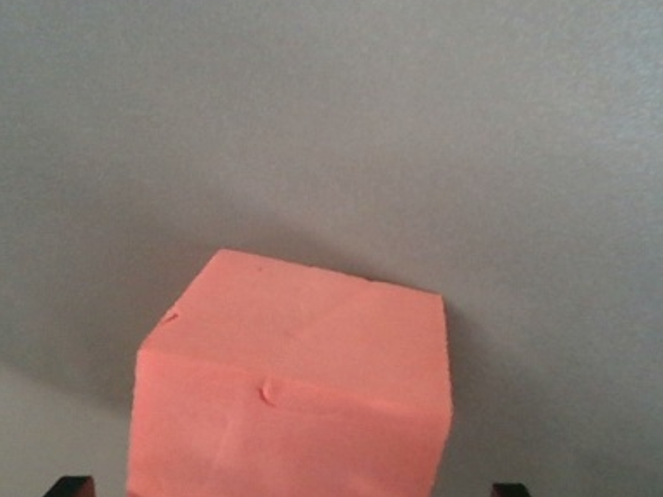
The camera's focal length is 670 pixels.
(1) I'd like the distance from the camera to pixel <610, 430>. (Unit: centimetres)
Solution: Around 18.7 centimetres.
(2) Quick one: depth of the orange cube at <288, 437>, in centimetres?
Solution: Its depth is about 12.4 centimetres.
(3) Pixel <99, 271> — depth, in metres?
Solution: Pixel <99, 271> sits about 0.187 metres away.
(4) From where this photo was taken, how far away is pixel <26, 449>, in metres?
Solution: I'd say 0.210 metres.
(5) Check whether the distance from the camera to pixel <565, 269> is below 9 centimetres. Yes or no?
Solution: No.
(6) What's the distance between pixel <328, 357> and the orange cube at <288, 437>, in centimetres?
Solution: Roughly 1.7 centimetres.
